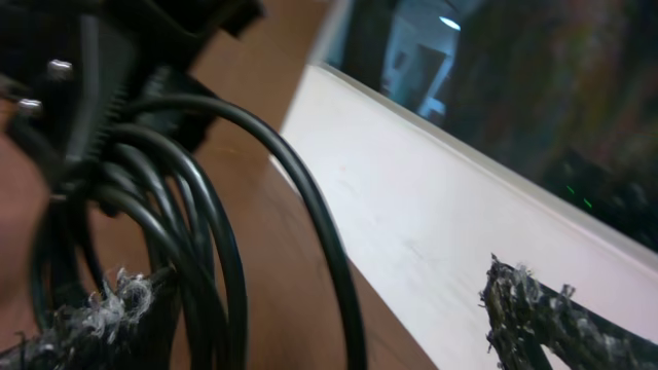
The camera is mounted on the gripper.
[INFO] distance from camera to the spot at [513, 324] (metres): 0.079
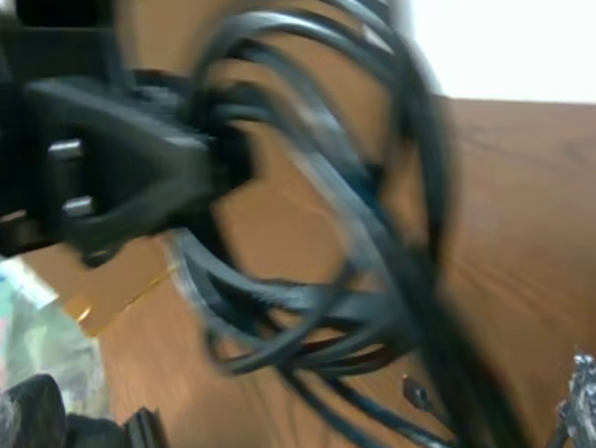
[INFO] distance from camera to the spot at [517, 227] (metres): 0.595
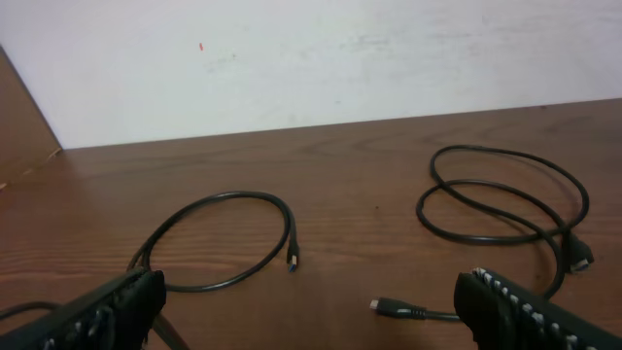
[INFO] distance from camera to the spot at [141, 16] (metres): 0.529
